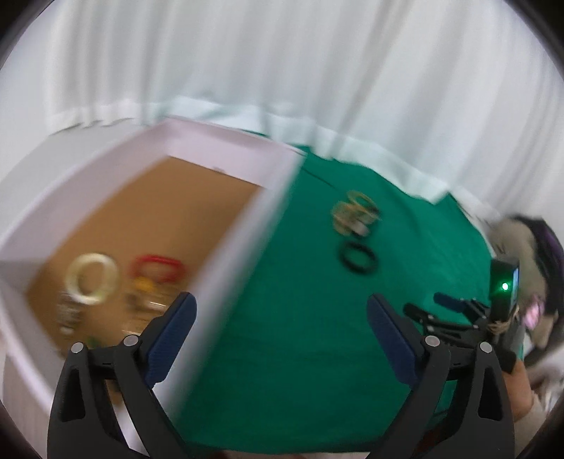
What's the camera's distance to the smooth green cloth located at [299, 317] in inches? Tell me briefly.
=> 10.3 inches, roughly.
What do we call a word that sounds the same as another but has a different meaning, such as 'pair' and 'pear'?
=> Such a word is called a homophone.
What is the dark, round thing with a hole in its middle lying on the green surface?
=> It is a small black ring.
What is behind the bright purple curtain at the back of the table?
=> The curtain is white, not purple.
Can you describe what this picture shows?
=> A gripper's two dark jaws reach over a green surface with a few ring-shaped items on it, next to an open box holding more rings, with a person partly visible at the right.
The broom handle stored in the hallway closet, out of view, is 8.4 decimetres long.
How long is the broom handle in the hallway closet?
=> 8.4 decimetres
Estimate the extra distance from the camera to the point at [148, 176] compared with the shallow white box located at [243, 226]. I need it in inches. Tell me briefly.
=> 6.4 inches more distance.
